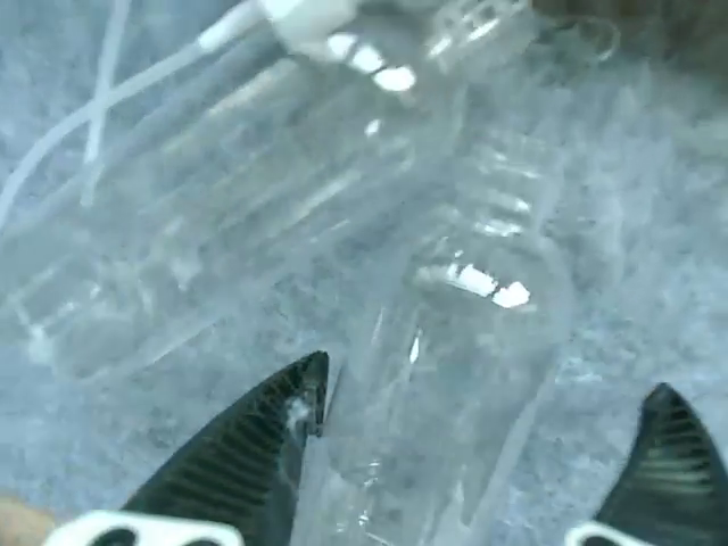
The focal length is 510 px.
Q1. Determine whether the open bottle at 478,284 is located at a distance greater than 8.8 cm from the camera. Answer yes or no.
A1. Yes.

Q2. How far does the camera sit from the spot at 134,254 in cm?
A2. 13.7 cm.

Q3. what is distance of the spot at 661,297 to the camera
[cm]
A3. 11.5 cm.

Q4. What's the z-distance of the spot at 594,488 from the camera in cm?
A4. 12.8 cm.

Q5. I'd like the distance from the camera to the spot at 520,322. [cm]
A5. 12.2 cm.

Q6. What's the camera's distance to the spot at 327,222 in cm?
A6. 12.6 cm.

